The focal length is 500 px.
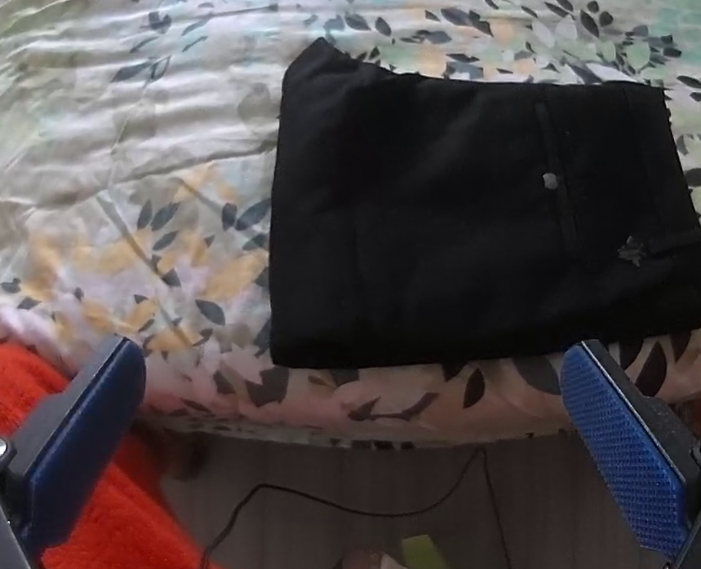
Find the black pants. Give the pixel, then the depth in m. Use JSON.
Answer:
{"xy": [480, 213], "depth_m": 0.311}

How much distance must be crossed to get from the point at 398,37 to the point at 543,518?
698 millimetres

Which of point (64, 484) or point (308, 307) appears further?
point (308, 307)

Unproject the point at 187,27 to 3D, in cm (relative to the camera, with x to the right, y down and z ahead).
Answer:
(-18.2, -27.7, 47.9)

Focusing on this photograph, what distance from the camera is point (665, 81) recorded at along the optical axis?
413 mm

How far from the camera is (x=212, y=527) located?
27.76 inches

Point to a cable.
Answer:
[392, 514]

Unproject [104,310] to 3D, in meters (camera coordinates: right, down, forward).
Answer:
(-0.181, 0.025, 0.342)

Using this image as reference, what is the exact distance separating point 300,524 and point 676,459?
72.9cm

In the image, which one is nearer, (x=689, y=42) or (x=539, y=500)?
(x=689, y=42)

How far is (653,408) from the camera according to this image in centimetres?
8.4

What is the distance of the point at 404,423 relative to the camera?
33.1 cm

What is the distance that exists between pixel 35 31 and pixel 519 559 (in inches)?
40.24

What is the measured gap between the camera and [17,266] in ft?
1.199

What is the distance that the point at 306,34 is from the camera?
454 mm

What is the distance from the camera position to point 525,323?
0.287m

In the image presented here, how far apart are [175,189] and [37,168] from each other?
0.169m

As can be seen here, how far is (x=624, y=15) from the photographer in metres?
0.462
